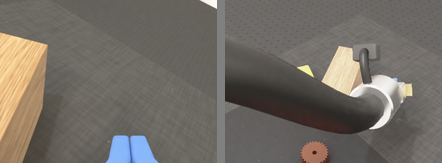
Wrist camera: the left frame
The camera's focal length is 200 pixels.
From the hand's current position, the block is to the left.
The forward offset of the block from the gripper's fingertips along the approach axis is 0.9 cm.
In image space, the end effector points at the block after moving up.
